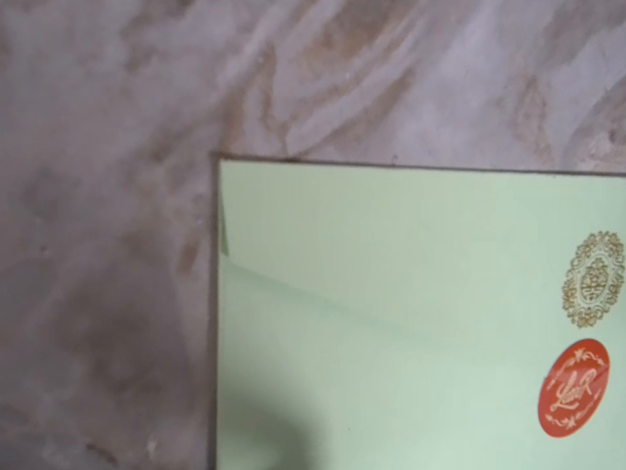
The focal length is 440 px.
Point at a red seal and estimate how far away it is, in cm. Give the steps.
Pixel: (576, 383)
Edges: (550, 435), (597, 341)
Apparent span = sqrt((597 - 550)^2 + (435 - 341)^2) = 105 px
Actual span: about 3.1 cm
Depth = focal length * actual span / apparent span = 440 * 3.1 / 105 = 13.0 cm
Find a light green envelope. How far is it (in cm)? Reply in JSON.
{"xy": [398, 329], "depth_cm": 10.3}
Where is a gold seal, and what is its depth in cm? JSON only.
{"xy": [597, 266], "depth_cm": 12.6}
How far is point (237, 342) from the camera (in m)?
0.088
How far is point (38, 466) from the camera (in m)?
0.079
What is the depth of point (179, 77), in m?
0.072
